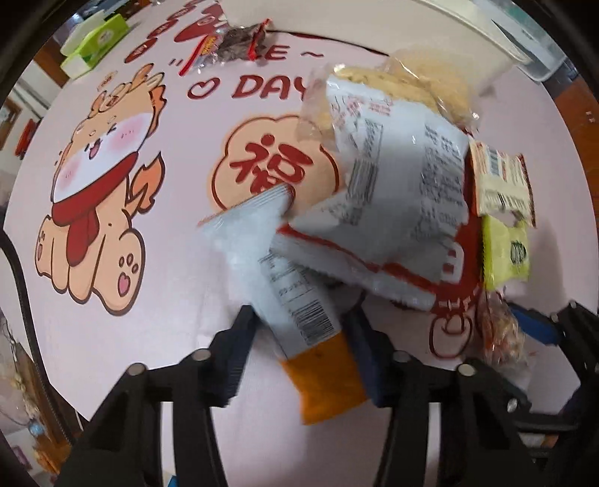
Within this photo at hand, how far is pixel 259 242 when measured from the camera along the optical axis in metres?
0.113

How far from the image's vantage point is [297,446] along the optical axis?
0.376ft

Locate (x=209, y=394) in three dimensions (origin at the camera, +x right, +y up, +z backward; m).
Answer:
(-0.030, -0.048, -0.063)

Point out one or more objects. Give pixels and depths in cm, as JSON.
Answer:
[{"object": "pink printed tablecloth", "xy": [149, 318], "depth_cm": 12.7}, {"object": "large grey-white packet", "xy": [393, 180], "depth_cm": 8.2}]

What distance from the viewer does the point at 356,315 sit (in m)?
0.104

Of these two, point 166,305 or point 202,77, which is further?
point 202,77

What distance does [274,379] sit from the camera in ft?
0.399

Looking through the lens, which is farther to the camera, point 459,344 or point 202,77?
point 202,77

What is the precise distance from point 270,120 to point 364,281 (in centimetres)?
12.5

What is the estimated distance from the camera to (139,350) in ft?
0.406

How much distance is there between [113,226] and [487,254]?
269mm

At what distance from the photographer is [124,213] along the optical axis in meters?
0.136

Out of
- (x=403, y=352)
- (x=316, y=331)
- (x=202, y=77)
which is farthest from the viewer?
(x=202, y=77)

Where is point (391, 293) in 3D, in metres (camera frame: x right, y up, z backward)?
(0.048, -0.020, -0.110)

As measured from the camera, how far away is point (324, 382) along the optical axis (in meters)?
0.106

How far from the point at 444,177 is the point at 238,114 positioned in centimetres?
14.4

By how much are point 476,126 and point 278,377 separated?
27.0 cm

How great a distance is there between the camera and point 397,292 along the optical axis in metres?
0.110
